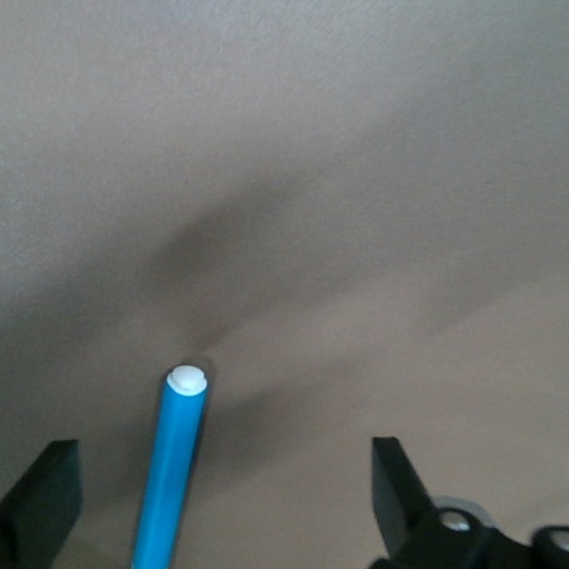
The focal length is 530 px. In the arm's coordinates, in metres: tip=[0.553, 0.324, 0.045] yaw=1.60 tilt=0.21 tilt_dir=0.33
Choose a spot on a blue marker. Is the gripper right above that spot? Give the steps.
Blue marker: pixel (185, 385)
Going straight down, the gripper lands at: (224, 371)
Gap right in the image ≈ -0.014 m
Gap up in the image ≈ 0.000 m
Image right, in the arm's axes = (cos(yaw), sin(yaw)) = (cos(1.60), sin(1.60)) = (-0.029, 1.000)
Image up, in the arm's axes = (-sin(yaw), cos(yaw)) = (-1.000, -0.029)
Move = gap right × image right + gap up × image up = -0.014 × (-0.029, 1.000) + 0.000 × (-1.000, -0.029) = (0.000, -0.014) m
Goal = tip + move = (0.553, 0.324) + (0.000, -0.014) = (0.553, 0.310) m
Distance to move = √(0.000² + (-0.014)²) = 0.014 m
Lined up (within 0.02 m)? 0.014 < 0.02, so yes
